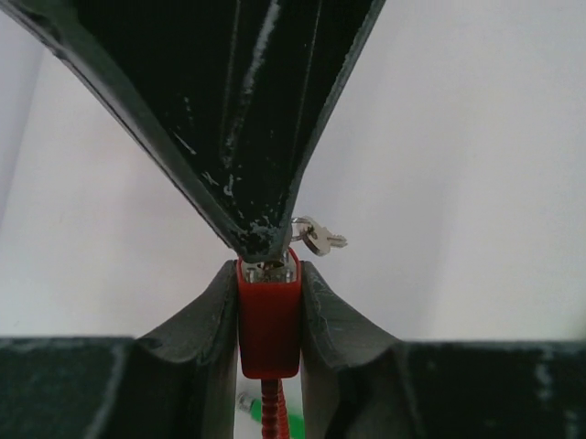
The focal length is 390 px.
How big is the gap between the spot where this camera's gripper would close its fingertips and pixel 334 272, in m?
0.08

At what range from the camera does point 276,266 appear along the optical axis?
0.11 m

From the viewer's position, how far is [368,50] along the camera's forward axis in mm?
228

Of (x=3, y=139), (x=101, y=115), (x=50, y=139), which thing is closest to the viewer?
(x=101, y=115)

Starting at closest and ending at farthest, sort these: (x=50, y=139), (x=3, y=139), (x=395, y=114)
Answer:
(x=395, y=114), (x=50, y=139), (x=3, y=139)

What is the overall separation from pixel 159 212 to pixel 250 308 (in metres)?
0.23

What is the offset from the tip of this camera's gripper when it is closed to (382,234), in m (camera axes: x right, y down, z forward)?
(0.054, -0.010, 0.057)

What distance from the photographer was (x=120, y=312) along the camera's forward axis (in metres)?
0.33

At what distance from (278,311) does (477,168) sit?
12.7cm

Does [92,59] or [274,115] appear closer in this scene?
[92,59]

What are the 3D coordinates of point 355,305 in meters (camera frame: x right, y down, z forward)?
(0.033, 0.045, 0.208)

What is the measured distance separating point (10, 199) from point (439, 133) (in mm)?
560

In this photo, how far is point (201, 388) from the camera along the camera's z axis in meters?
0.06

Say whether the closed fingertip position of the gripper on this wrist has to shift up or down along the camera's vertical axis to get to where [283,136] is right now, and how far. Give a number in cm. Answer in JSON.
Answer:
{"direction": "up", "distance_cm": 3.8}

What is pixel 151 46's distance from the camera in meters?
0.07

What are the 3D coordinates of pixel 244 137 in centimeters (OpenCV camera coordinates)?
(-1.1, -1.8, 8.8)

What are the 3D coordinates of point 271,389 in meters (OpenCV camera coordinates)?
(-0.007, 0.051, 0.117)

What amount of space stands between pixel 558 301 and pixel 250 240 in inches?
5.19

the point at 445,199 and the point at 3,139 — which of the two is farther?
the point at 3,139

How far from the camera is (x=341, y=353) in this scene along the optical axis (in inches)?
2.61

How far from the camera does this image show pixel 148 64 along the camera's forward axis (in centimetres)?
7.0

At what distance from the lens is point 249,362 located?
112 millimetres

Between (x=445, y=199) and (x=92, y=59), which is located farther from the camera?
(x=445, y=199)

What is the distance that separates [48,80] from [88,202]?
0.23 meters

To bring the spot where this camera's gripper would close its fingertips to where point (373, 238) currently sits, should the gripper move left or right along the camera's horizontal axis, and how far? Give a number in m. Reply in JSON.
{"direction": "right", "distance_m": 0.050}

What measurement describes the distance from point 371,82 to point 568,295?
0.14 meters

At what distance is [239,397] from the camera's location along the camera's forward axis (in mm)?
234
